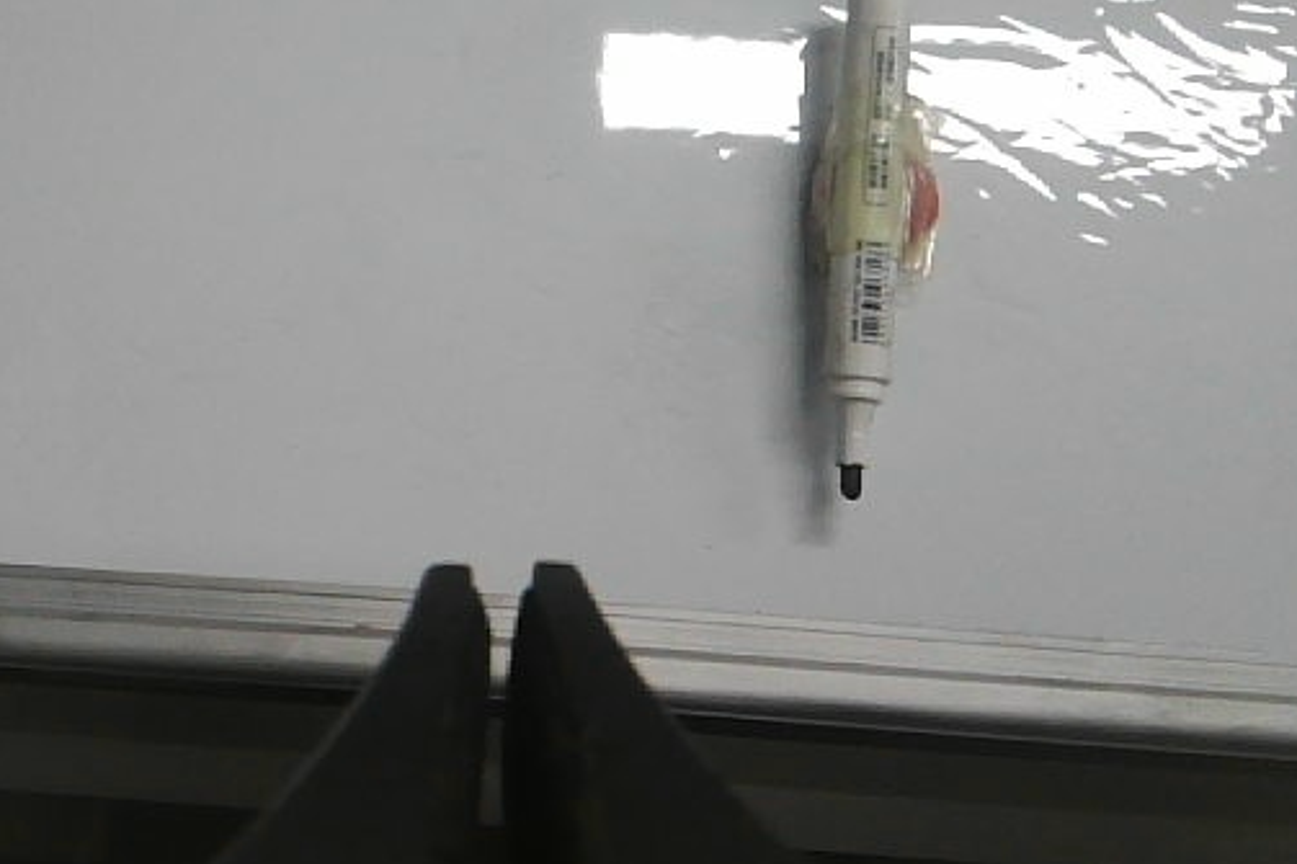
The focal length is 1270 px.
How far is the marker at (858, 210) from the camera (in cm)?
28.0
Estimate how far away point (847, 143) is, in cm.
29.8
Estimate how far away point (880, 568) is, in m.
0.29
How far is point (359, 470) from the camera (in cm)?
29.5
